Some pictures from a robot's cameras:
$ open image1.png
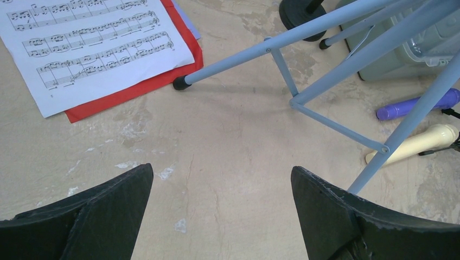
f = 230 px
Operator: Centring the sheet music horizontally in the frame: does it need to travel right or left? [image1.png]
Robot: right
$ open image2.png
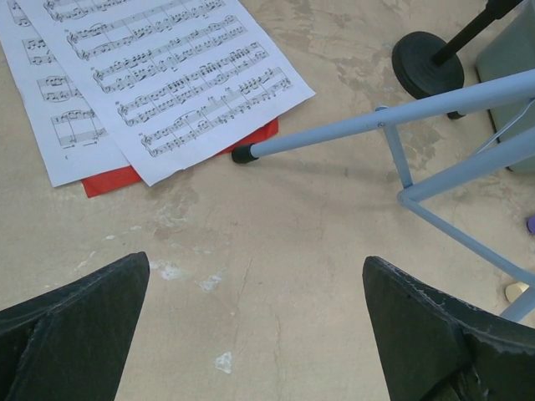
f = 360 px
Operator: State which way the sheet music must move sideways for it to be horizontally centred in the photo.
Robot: right
